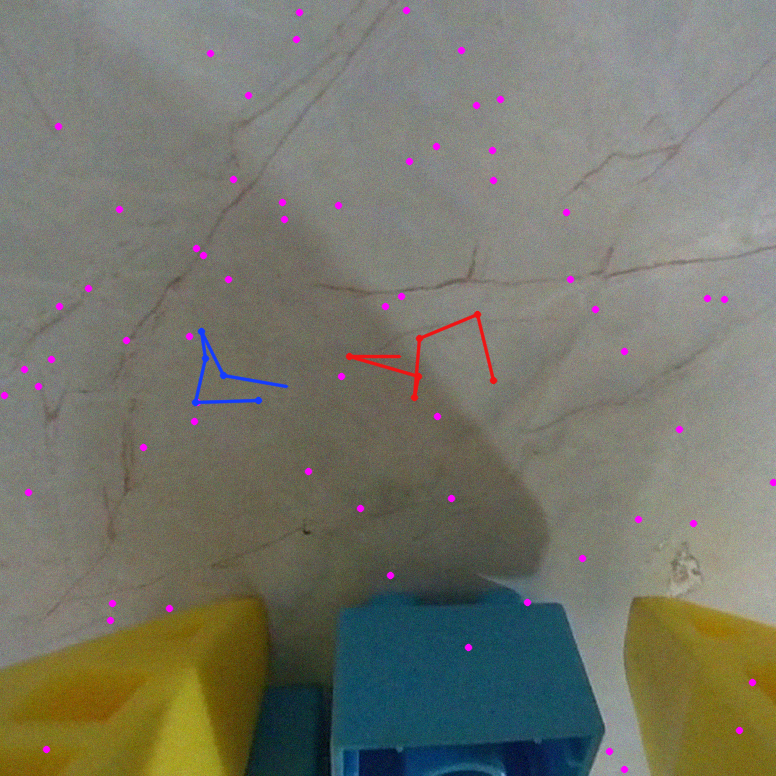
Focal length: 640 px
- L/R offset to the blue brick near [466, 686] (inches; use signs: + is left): -0.1
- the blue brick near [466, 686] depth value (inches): 2.9
